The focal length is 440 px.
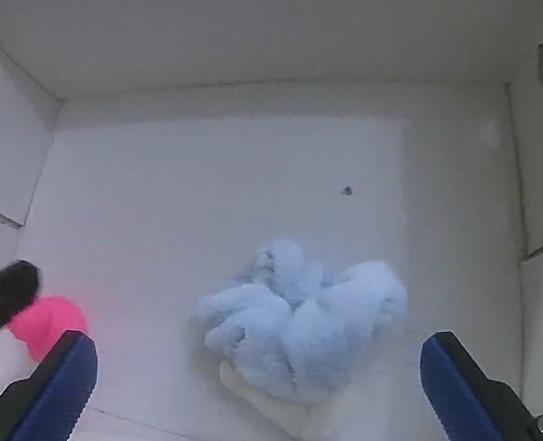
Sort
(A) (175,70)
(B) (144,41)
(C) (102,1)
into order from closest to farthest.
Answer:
(C) (102,1) → (B) (144,41) → (A) (175,70)

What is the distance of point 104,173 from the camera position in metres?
0.278

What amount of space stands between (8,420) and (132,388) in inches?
6.53

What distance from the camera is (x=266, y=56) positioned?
245 mm

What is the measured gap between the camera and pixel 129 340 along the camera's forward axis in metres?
0.233

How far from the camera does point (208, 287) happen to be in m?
0.232

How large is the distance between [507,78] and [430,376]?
199 millimetres

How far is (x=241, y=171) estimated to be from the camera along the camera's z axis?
251 mm

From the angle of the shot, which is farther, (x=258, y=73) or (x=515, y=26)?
(x=258, y=73)

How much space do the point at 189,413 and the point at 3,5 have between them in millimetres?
264

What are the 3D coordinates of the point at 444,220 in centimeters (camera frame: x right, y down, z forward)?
(9.0, 0.0, 21.3)

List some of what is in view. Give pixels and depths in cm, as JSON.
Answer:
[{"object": "light blue fluffy cloth", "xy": [301, 322], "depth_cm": 16.1}]

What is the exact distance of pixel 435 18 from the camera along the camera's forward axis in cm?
19.4

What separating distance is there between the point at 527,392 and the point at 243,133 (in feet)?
0.700

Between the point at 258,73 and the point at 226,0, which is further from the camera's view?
the point at 258,73

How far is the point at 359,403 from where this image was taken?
0.597ft

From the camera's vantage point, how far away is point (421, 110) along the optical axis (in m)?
0.236

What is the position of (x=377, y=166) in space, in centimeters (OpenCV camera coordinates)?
(5.8, -2.9, 23.2)
